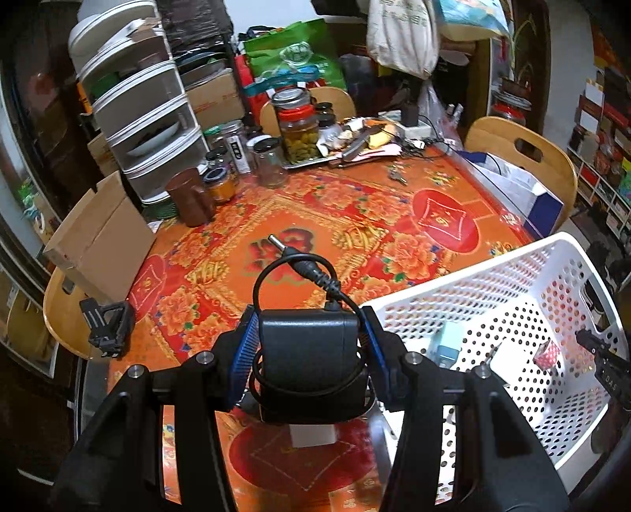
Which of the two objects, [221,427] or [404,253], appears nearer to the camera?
[221,427]

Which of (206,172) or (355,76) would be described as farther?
(355,76)

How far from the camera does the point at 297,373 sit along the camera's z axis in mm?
90

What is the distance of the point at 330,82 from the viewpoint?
876 millimetres

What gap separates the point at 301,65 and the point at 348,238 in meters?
0.855

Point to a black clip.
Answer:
[107, 327]

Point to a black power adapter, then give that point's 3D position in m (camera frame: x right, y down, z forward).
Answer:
(308, 355), at (0.000, 0.043, 0.091)

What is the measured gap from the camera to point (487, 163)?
56.9 centimetres

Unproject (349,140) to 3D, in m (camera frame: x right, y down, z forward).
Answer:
(0.105, -0.280, 0.579)

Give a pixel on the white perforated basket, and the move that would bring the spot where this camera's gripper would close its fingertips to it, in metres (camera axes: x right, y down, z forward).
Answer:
(493, 284), offset (0.202, 0.004, 0.075)

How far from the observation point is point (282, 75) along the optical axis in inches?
32.37

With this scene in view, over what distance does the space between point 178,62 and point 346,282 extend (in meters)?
0.991

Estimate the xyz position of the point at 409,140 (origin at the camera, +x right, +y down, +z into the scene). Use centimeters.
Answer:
(27.4, -29.1, 56.8)

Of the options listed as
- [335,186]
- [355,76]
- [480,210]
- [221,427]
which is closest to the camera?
[221,427]

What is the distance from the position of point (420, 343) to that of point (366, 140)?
1.606 ft

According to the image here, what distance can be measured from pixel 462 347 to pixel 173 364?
410 mm

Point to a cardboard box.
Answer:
[99,244]

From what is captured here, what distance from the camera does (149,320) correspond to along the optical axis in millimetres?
367

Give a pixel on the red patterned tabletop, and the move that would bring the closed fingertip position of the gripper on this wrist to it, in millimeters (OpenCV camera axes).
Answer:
[316,213], offset (15, -103, 341)

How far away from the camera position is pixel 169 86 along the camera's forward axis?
40.1cm

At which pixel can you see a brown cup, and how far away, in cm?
(191, 201), 47.8 cm

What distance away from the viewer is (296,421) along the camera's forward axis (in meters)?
0.089

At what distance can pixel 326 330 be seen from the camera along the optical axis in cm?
9.3
